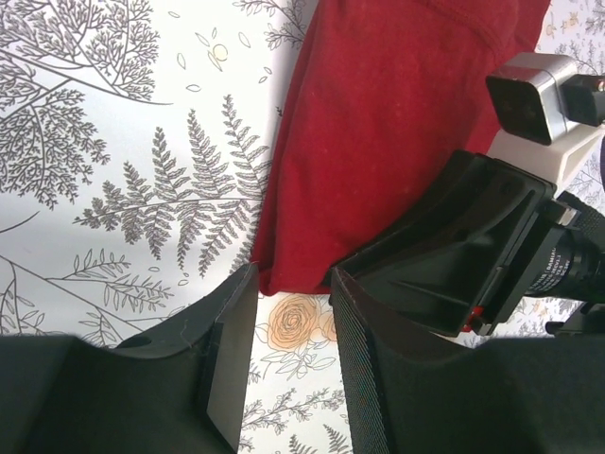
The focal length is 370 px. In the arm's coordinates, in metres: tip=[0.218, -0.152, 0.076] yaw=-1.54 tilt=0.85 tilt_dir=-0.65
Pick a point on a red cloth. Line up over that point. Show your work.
Red cloth: pixel (388, 95)
Going straight down, the gripper lands at: (226, 240)
Offset right in the picture ≈ 0.096 m
Offset up in the picture ≈ 0.078 m
Picture right, in the arm's axes = (cos(yaw), sin(yaw)) = (cos(-1.54), sin(-1.54)) = (0.031, -1.000)
Picture up, in the arm's axes = (-sin(yaw), cos(yaw)) = (1.000, 0.031)
Move = offset right · picture right + offset up · picture up = 0.096 · (0.031, -1.000) + 0.078 · (1.000, 0.031) = (0.081, -0.094) m
New position = tip + move = (0.218, -0.152) + (0.081, -0.094) = (0.299, -0.246) m
Distance to move = √(0.081² + (-0.094)²) = 0.124 m
Lined up before the move (within 0.02 m)? 0.124 ≥ 0.02, so no
